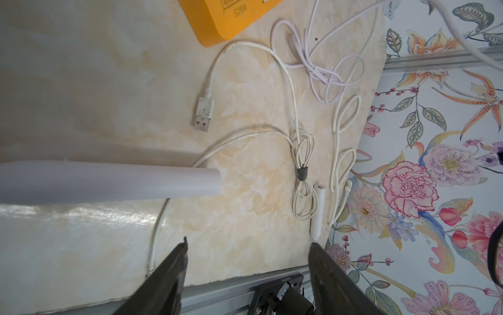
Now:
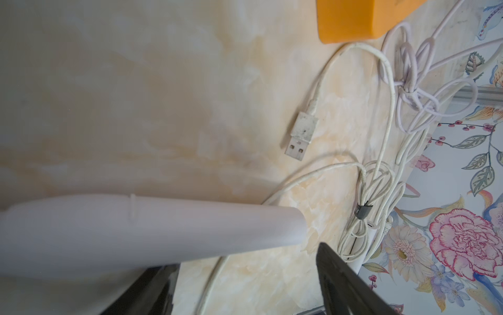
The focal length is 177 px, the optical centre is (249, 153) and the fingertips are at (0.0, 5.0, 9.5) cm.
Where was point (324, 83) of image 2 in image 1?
[215, 74]
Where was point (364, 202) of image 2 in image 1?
[300, 165]
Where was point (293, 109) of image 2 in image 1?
[194, 96]
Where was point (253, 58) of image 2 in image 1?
[144, 66]
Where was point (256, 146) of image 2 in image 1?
[167, 126]
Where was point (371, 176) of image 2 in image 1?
[297, 142]
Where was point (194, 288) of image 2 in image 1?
[142, 238]
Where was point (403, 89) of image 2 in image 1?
[307, 69]
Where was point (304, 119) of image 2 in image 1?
[202, 101]
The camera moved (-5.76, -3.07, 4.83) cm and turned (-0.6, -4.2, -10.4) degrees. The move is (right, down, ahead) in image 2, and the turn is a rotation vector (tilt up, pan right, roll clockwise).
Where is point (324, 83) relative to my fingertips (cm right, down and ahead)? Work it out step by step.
Match in image 1: (215, 74)
Lens distortion: small
With the camera's turn undone = (215, 74) rotated by (0.6, 4.2, 10.4) degrees = (243, 69)
Parallax in x = 243 - 324 = -81 px
Pixels from centre = 243 - 249 = -6 px
Depth = (focal length · move right - pixels from centre · move ahead) / parallax = (177 · (-5.76) - (-6) · 4.83) / (-81) = (-1019.52 - (-28.98)) / (-81) = -990.54 / (-81) = 12.2 cm
Right of the camera ≈ 5.2 cm
Down from the camera ≈ -4.5 cm
From the fingertips = (right, down, depth) - fingertips = (5.2, -4.5, 12.2) - (0.0, 5.0, 9.5) = (5.2, -9.5, 2.7) cm
Between the fingers? no
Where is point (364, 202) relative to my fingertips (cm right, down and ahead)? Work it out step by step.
Match in image 1: (300, 165)
Lens distortion: small
With the camera's turn undone = (300, 165) rotated by (0.6, 4.2, 10.4) degrees = (311, 174)
Parallax in x = 311 - 364 = -53 px
Pixels from centre = 311 - 249 = 62 px
Depth = (focal length · move right - pixels from centre · move ahead) / parallax = (177 · (-5.76) - 62 · 4.83) / (-53) = (-1019.52 - 299.46) / (-53) = -1318.98 / (-53) = 24.9 cm
Right of the camera ≈ 16.3 cm
Down from the camera ≈ 6.5 cm
From the fingertips = (right, down, depth) - fingertips = (16.3, 6.5, 24.9) - (0.0, 5.0, 9.5) = (16.3, 1.5, 15.4) cm
Between the fingers? no
